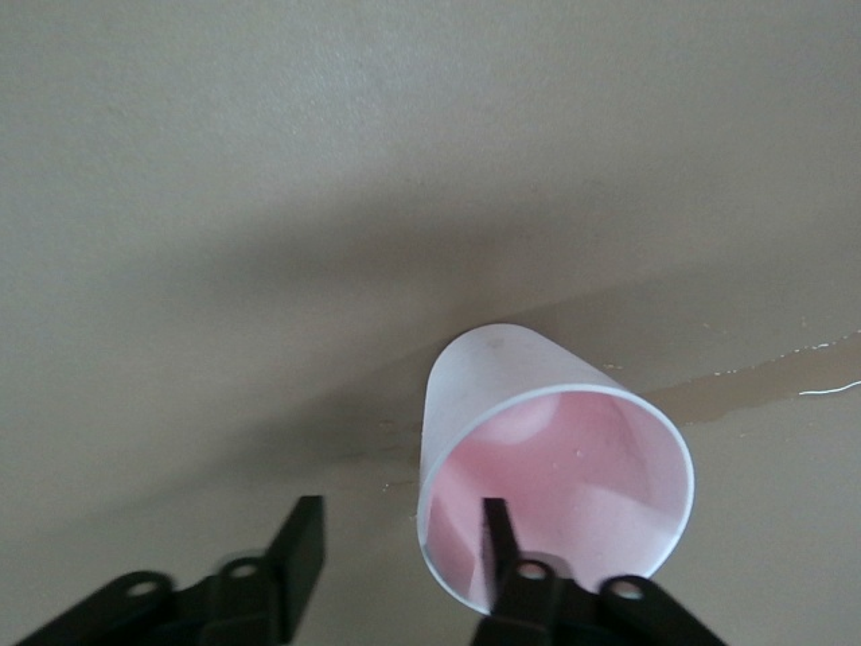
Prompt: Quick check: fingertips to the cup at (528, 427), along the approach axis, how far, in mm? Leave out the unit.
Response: 60

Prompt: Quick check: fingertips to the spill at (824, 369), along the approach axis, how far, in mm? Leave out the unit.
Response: 77

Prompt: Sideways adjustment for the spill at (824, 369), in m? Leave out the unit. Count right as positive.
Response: 0.19

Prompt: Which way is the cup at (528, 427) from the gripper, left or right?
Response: right

